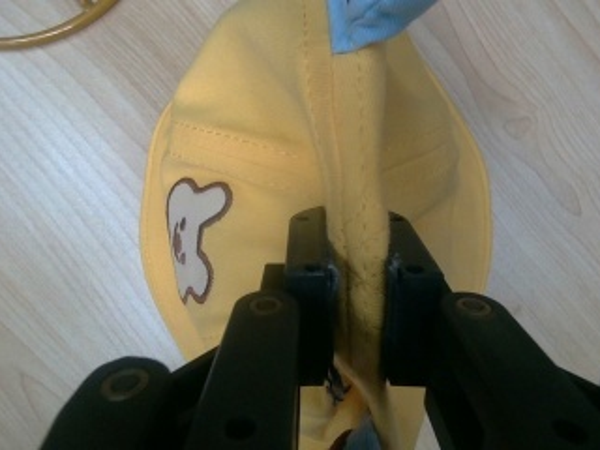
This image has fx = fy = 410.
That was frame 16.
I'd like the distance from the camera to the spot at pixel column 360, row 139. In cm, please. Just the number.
8.4

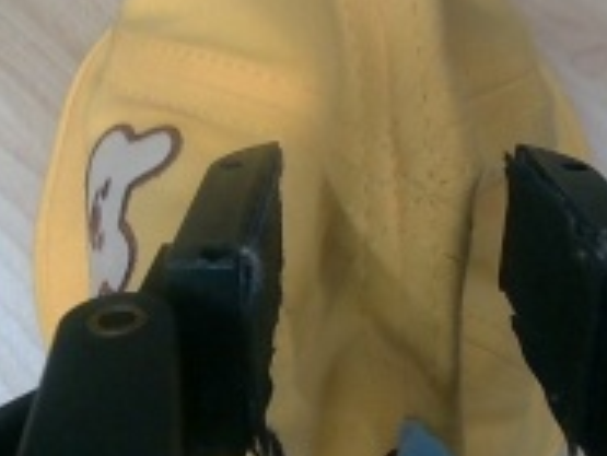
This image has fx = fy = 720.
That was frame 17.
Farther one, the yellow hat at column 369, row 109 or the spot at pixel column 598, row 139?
spot at pixel column 598, row 139

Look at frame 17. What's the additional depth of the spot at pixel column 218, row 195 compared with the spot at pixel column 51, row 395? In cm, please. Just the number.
2.8

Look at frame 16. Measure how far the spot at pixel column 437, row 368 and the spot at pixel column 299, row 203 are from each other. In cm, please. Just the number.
6.8

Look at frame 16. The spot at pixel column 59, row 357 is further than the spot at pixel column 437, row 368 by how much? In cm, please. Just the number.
13.7

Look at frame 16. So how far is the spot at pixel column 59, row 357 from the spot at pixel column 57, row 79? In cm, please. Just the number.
14.1

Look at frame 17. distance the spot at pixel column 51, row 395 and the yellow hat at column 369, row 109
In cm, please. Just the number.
5.1

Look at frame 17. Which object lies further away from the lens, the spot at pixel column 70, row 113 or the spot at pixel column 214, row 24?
spot at pixel column 70, row 113

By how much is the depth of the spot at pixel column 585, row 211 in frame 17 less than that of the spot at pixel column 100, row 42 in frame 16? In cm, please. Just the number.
12.2

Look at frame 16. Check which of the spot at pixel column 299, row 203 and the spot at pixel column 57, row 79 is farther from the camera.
spot at pixel column 57, row 79

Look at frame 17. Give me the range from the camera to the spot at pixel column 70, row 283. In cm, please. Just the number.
21.9

